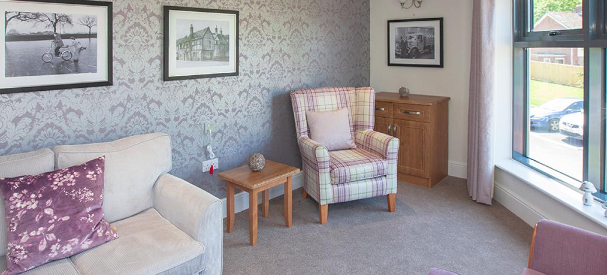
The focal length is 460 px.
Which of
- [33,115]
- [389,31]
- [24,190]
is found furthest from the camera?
[389,31]

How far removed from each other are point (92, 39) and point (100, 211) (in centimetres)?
110

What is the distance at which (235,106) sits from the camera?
12.2 feet

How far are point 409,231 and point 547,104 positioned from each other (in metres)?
1.46

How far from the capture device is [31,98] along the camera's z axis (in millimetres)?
2596

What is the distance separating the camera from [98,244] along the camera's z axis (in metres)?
2.25

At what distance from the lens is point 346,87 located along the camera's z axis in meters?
4.44

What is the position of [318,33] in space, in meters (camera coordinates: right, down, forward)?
(0.15, -1.00, 4.42)

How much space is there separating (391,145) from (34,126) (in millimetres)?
2475

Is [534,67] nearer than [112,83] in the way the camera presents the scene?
No

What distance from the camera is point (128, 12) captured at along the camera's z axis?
2943mm

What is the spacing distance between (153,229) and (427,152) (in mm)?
2775

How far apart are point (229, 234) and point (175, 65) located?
4.19 ft

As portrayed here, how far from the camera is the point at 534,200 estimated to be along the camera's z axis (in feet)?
11.3

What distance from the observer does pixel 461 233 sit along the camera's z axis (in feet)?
11.1

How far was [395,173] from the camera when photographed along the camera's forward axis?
3.75 metres

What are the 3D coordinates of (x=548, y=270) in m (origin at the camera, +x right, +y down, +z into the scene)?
(1.04, 0.56, 1.95)

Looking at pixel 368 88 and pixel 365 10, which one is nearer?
pixel 368 88

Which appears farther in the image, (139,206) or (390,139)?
(390,139)

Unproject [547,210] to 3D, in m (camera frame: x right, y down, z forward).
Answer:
(1.74, 0.52, 3.28)

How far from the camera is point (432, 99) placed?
14.6ft

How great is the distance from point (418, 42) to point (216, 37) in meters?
2.31

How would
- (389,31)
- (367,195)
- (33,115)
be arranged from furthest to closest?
(389,31) > (367,195) > (33,115)
